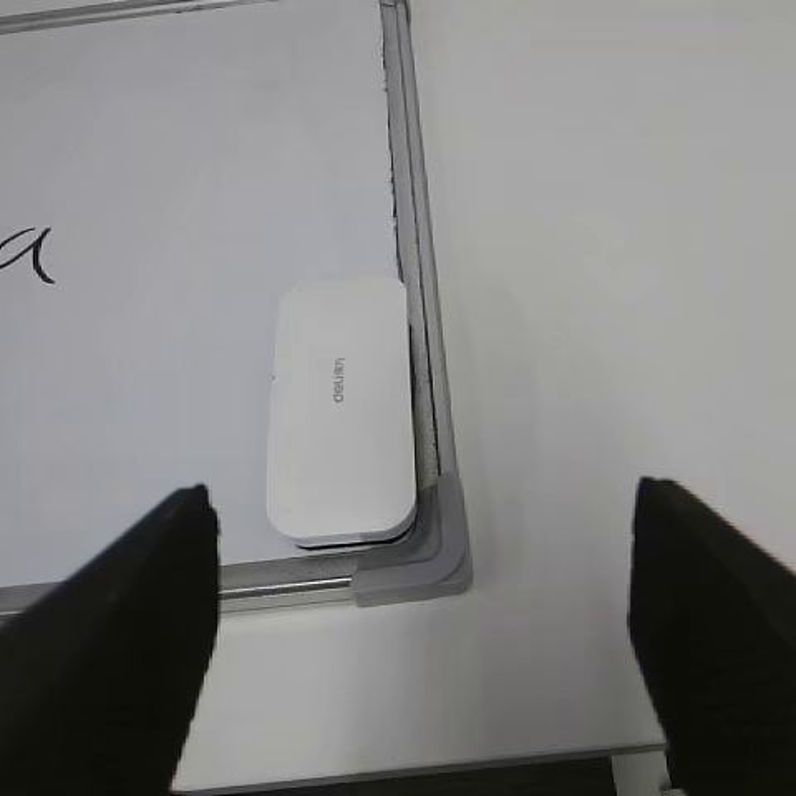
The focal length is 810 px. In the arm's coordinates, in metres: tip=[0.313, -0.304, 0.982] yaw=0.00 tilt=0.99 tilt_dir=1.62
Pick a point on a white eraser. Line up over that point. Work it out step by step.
White eraser: at (342, 476)
Going straight down, the gripper lands at: (452, 742)
Offset right in the image: about -0.040 m
Offset up in the image: about 0.092 m
Image right, in the arm's axes = (cos(yaw), sin(yaw)) = (cos(0.00), sin(0.00)) = (1.000, 0.000)
Image up, in the arm's axes = (-sin(yaw), cos(yaw)) = (0.000, 1.000)
Move = offset right * image right + offset up * image up = -0.040 * (1.000, 0.000) + 0.092 * (0.000, 1.000) = (-0.040, 0.092) m
Target = tip + move = (0.313, -0.304) + (-0.040, 0.092) = (0.273, -0.212) m
Length of the move = sqrt((-0.040)^2 + 0.092^2) = 0.100 m
Already lined up (within 0.02 m)? 0.100 >= 0.02, so no
